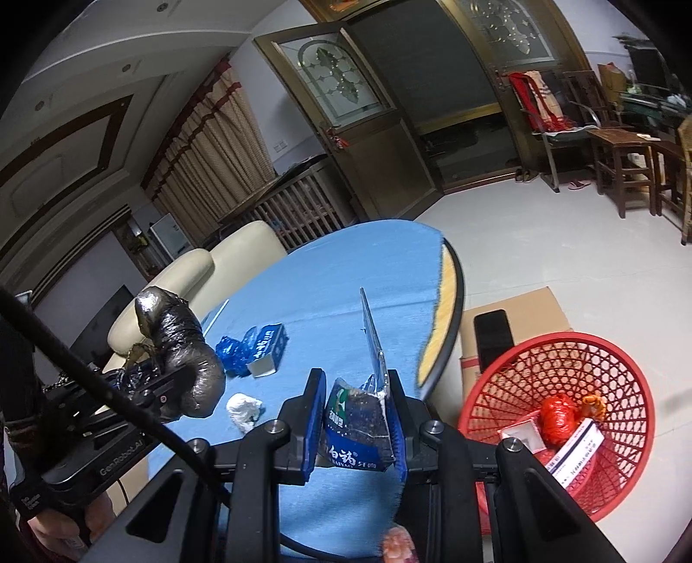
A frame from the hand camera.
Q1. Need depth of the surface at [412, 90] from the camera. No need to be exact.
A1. 6 ft

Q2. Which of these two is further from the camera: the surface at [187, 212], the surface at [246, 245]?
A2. the surface at [187, 212]

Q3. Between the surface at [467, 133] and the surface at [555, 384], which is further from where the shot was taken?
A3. the surface at [467, 133]

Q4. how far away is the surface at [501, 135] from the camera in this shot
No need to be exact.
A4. 6 ft

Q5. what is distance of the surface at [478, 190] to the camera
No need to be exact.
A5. 7 ft

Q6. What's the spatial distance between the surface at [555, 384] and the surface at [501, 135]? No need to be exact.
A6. 8 ft

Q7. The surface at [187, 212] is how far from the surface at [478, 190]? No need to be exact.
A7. 14 ft

